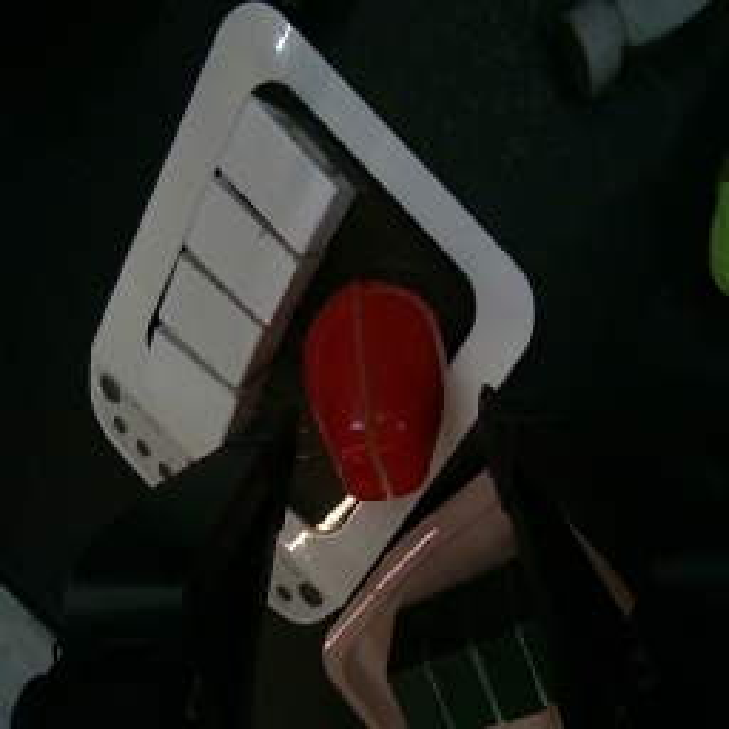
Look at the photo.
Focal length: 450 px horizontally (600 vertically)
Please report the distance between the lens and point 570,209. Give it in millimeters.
About 201mm.
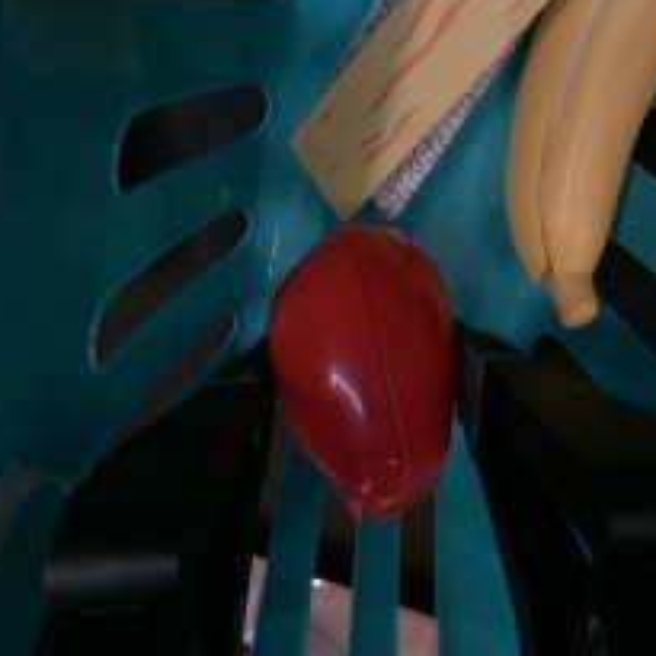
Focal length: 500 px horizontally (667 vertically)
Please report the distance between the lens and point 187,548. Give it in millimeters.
About 75mm.
